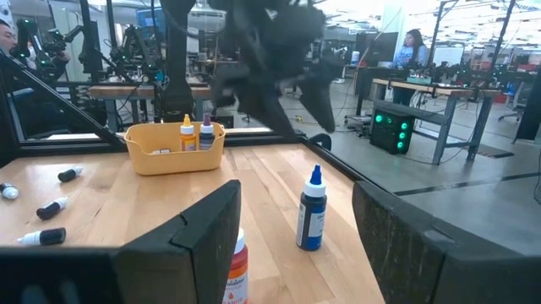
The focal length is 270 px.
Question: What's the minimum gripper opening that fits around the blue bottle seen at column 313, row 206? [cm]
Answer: Looks like 3.3 cm.

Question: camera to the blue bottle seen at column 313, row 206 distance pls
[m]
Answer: The blue bottle seen at column 313, row 206 sits about 0.355 m away.

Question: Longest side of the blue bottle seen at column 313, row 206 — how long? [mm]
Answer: Best guess, 117 mm.

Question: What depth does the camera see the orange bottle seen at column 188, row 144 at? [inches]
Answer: 23.1 in or so.

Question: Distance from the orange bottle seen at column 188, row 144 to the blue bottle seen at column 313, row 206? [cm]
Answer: About 33.7 cm.

